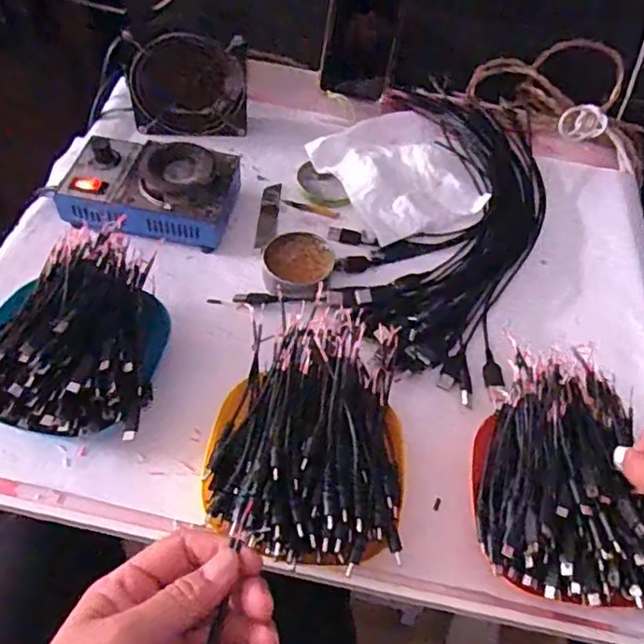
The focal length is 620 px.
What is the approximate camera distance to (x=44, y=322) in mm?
441

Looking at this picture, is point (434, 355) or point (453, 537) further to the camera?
point (434, 355)

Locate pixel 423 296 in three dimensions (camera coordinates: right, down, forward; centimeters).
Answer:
(9.0, -2.3, 54.5)

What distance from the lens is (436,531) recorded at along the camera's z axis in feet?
1.420

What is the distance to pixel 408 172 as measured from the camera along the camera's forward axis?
635 millimetres

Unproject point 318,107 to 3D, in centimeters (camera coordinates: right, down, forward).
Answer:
(-0.4, -24.6, 70.7)

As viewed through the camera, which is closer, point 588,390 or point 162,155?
point 588,390

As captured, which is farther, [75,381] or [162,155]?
[162,155]

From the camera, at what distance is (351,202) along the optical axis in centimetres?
61.0

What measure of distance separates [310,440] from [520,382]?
16.2cm

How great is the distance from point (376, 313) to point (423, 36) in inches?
18.71

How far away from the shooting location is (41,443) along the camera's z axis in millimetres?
446

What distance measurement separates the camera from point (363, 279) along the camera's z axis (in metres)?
0.598

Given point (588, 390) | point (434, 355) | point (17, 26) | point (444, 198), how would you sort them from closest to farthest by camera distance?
point (588, 390) < point (434, 355) < point (444, 198) < point (17, 26)

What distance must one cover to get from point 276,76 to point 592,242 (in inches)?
15.29

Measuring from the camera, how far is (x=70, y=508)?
0.426m

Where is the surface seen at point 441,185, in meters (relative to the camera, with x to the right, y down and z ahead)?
(0.125, -0.142, 0.639)

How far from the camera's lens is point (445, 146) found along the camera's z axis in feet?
2.253

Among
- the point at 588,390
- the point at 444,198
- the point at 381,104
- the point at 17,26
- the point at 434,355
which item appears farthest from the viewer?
the point at 17,26

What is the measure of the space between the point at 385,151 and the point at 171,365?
1.089 ft

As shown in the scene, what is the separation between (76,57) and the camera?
96.3 centimetres

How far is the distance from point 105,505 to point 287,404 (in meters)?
0.145

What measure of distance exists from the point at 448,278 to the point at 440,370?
10.0 centimetres
